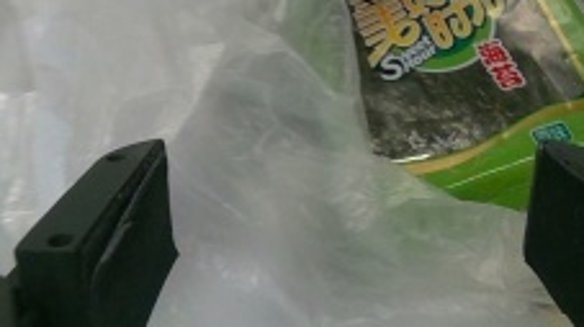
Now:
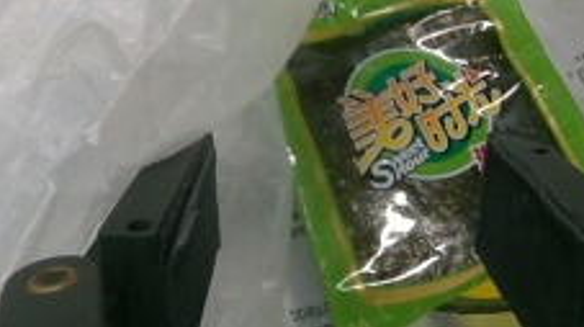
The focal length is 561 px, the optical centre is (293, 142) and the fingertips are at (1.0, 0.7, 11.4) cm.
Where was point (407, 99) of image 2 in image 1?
[415, 1]
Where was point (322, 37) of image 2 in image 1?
out of view
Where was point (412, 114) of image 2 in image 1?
[420, 15]
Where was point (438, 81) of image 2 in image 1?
out of view
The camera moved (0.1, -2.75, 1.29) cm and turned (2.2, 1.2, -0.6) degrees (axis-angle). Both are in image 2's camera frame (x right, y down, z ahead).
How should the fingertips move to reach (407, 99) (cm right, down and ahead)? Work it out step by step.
In image 1: (415, 1)
Lens distortion: small
Without the rotation = (415, 1) rotated by (-2.2, -1.2, 0.6) degrees = (403, 25)
Shift in y = 25 − 99 = -74 px
Pixels from centre = 25 − 142 = -117 px
Depth = (focal length × move down − pixels from centre × move ahead) ÷ shift = (561 × (-2.75) − (-117) × 1.29) ÷ (-74) = (-1542.75 − (-150.93)) ÷ (-74) = -1391.82 ÷ (-74) = 18.8 cm
Right of the camera = (x − centre x) × depth ÷ focal length = (407 − 293) × 18.8 ÷ 561 = 3.8 cm
Down from the camera = (y − centre y) × depth ÷ focal length = (99 − 142) × 18.8 ÷ 561 = -1.4 cm
Offset = (right, down, depth) − fingertips = (3.8, -1.4, 18.8) − (1.0, 0.7, 11.4) = (2.8, -2.1, 7.4) cm
Between the fingers? no
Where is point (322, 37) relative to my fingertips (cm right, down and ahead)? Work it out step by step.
In image 1: out of view, so can't triangulate
Estimated depth ≈ 19.3 cm
Right of the camera = (x − centre x) × depth ÷ focal length = (322 − 293) × 19.3 ÷ 561 = 1.0 cm
Down from the camera = (y − centre y) × depth ÷ focal length = (37 − 142) × 19.3 ÷ 561 = -3.6 cm
Offset = (right, down, depth) − fingertips = (1.0, -3.6, 19.3) − (1.0, 0.7, 11.4) = (0.0, -4.3, 7.9) cm
Between the fingers? no
